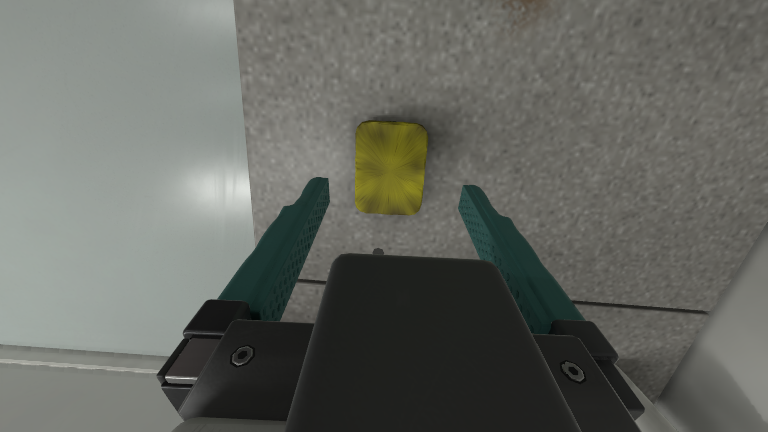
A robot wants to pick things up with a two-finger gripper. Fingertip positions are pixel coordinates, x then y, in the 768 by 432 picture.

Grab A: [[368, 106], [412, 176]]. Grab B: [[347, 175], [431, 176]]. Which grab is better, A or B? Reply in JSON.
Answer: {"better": "B", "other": "finger_hits_object"}

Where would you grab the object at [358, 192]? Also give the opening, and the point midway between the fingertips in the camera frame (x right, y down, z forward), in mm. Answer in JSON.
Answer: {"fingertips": [[347, 164], [432, 169]], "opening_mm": 87, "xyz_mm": [6, -51, 279]}

